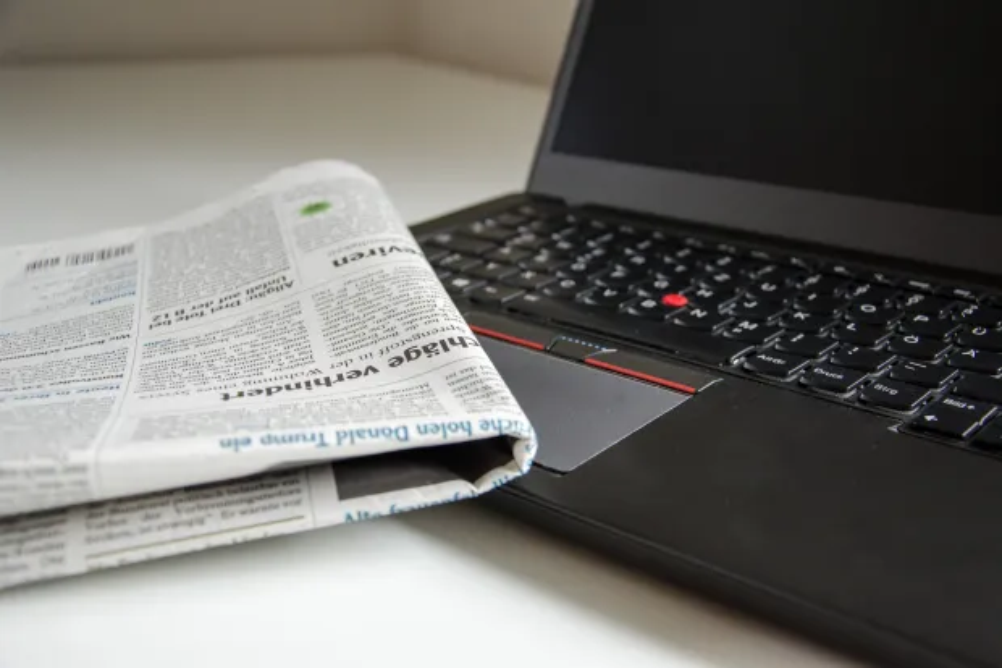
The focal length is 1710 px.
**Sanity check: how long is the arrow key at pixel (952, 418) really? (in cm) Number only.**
2.0

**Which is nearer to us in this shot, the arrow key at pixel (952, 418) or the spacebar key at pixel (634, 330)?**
arrow key

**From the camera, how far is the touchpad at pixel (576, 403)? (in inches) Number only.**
17.1

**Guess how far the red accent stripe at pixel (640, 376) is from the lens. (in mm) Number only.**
445

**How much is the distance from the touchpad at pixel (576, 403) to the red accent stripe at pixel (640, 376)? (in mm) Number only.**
22

